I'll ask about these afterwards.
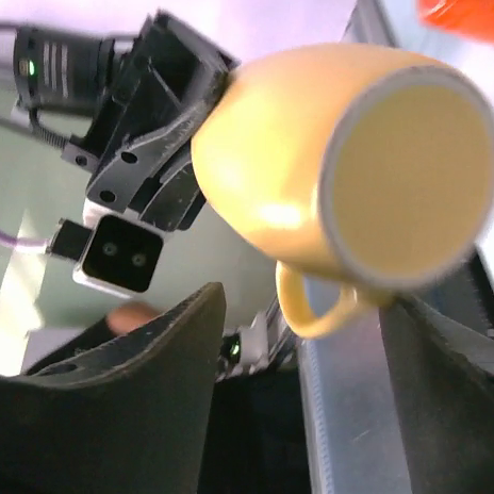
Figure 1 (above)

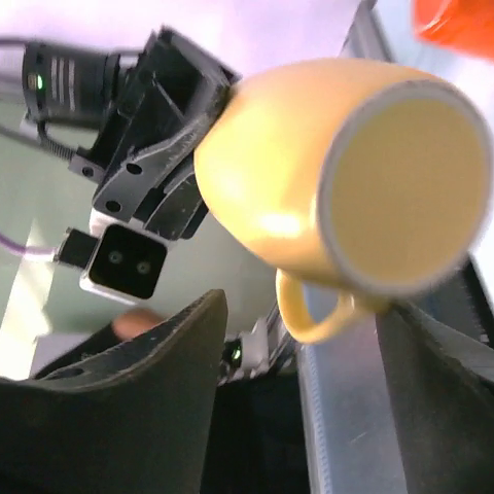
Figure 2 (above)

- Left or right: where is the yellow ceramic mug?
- Right
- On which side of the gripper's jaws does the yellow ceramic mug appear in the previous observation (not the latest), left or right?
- Right
